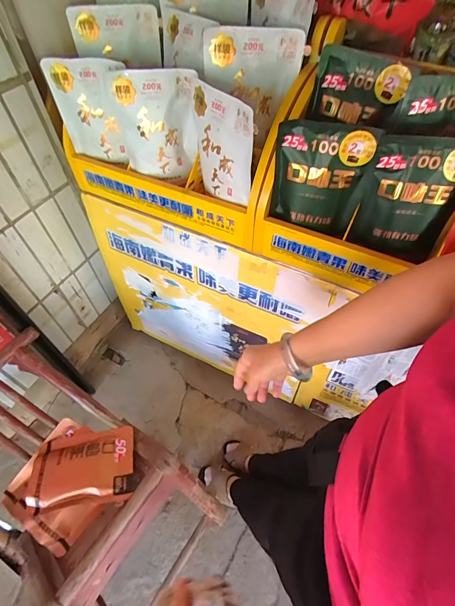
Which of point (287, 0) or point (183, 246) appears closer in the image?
point (287, 0)

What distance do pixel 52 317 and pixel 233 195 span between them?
30.88 inches

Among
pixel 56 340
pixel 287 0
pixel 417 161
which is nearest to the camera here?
pixel 417 161

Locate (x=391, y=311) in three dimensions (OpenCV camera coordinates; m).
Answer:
(0.170, 0.009, 0.351)

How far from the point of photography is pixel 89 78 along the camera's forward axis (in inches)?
27.71

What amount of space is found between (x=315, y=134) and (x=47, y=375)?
2.710 feet

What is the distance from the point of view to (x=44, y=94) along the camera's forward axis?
0.739 m

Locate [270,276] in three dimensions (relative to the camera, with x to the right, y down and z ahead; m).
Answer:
(0.095, -0.059, 0.755)

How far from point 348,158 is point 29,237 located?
84.8 centimetres

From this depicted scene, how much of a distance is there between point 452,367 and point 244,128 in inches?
19.26

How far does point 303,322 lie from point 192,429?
646 mm

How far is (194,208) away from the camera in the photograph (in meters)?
0.713

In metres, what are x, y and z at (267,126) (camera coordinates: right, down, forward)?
(0.081, -0.355, 0.681)

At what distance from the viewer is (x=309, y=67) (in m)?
0.631

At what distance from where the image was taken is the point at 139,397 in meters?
1.279

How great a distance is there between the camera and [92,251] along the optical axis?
114.3 centimetres

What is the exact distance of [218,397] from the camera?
1.279 m

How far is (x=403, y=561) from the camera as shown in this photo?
16.8 centimetres

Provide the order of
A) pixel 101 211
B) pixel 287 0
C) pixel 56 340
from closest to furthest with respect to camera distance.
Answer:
1. pixel 287 0
2. pixel 101 211
3. pixel 56 340

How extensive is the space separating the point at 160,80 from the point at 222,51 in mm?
127

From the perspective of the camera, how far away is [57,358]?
3.435 feet

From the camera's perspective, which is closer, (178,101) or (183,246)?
(178,101)

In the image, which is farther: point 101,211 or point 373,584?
point 101,211
